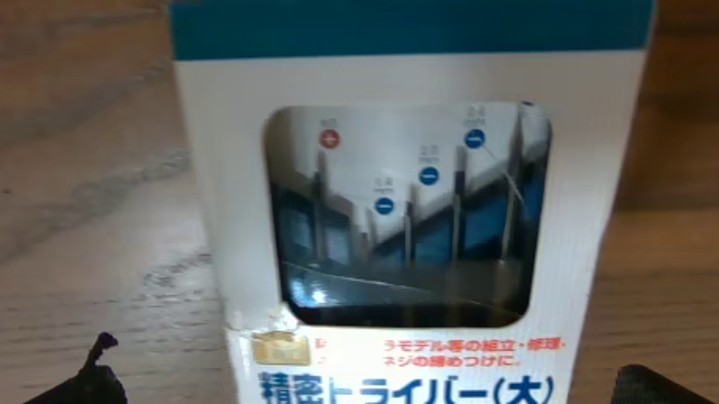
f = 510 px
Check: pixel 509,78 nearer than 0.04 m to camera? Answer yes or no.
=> No.
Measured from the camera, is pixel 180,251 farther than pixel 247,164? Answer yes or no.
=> Yes.
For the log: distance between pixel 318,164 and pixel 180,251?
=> 0.045 m.
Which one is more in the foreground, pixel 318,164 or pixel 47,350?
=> Pixel 318,164.
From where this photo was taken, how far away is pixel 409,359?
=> 0.104 m.
